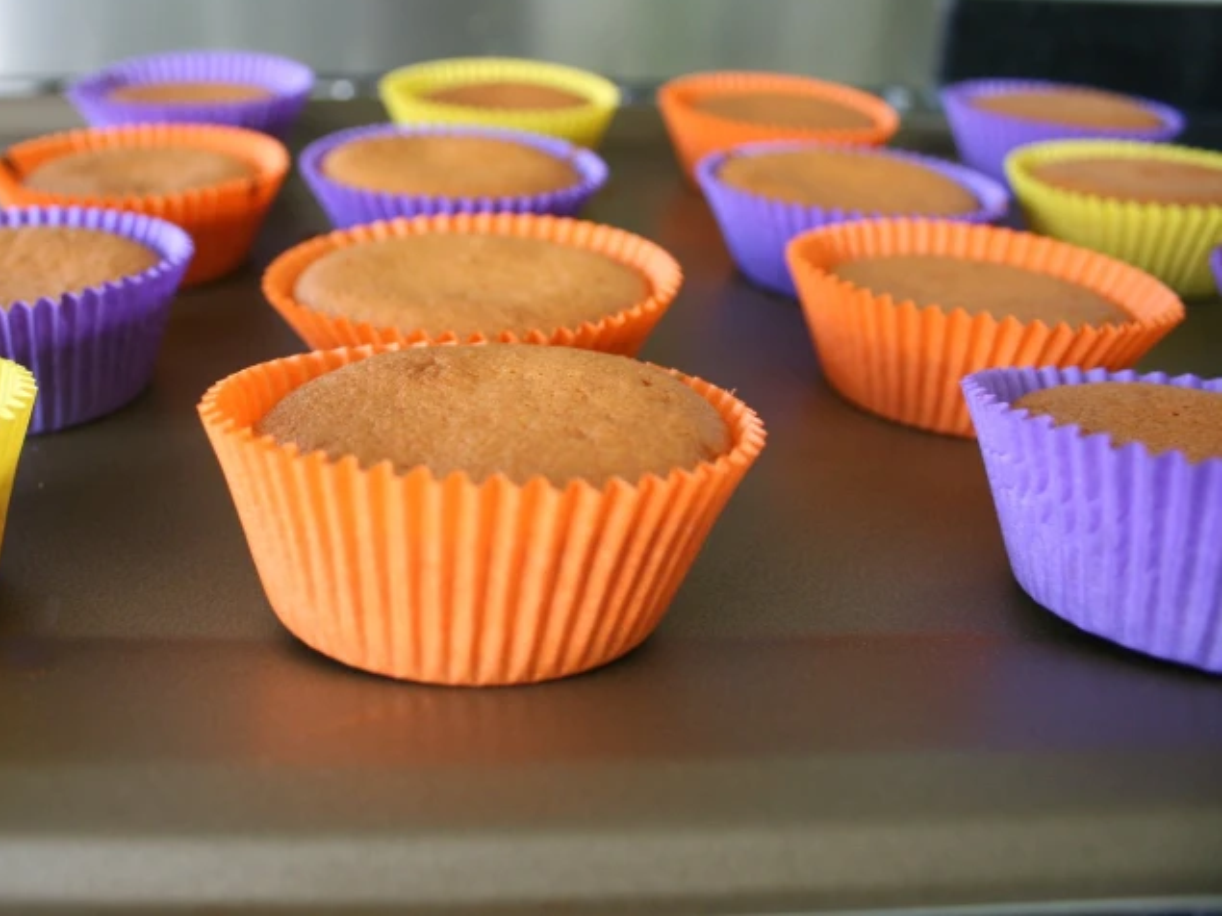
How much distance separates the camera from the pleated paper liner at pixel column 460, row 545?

10.4 inches

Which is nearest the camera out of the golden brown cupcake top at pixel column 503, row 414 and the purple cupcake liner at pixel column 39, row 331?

the golden brown cupcake top

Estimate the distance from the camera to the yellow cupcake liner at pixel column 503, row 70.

22.1 inches

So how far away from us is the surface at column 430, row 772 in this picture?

10.3 inches

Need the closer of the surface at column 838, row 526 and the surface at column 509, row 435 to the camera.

the surface at column 509, row 435

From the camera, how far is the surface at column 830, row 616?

11.7 inches

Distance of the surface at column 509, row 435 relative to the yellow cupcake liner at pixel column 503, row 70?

11.8 inches

